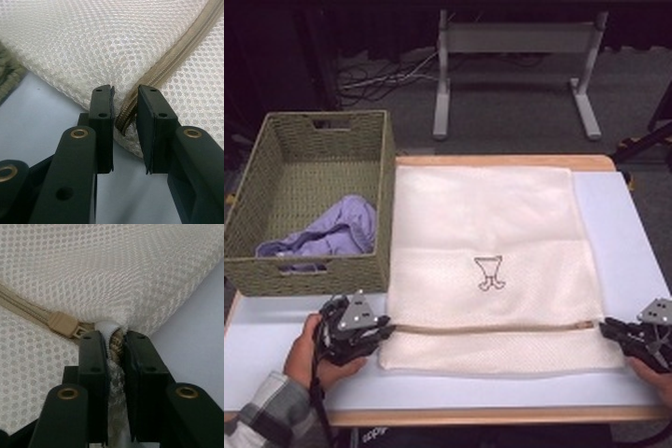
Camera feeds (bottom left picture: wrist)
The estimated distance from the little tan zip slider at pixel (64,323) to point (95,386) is 63 millimetres.
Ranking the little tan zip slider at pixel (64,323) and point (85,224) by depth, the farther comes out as point (85,224).
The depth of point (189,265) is 155 millimetres.
